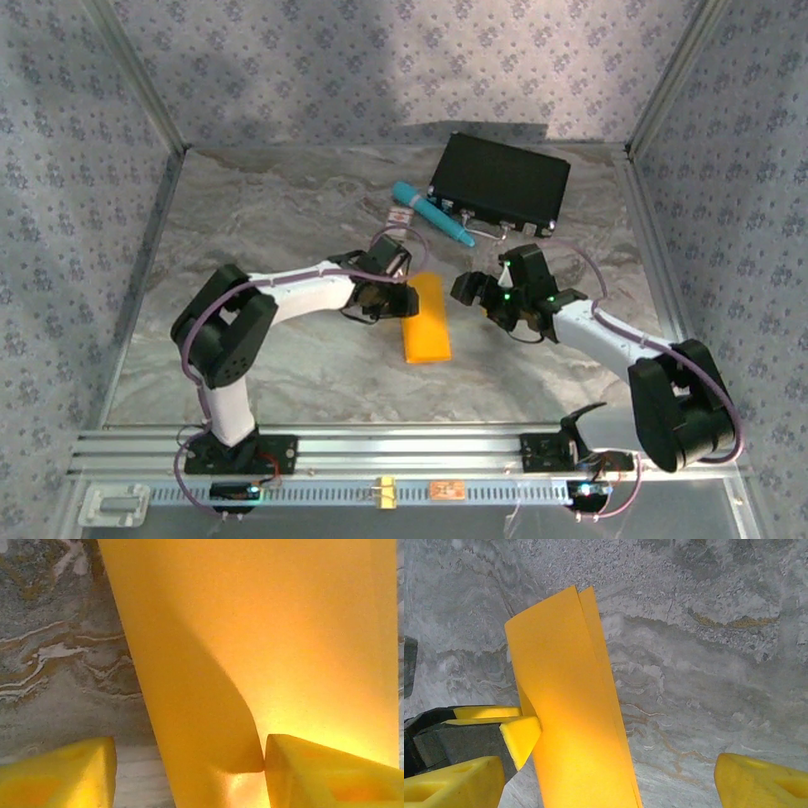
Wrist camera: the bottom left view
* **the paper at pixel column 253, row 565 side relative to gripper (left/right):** right
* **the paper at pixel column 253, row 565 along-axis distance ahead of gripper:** 2 cm
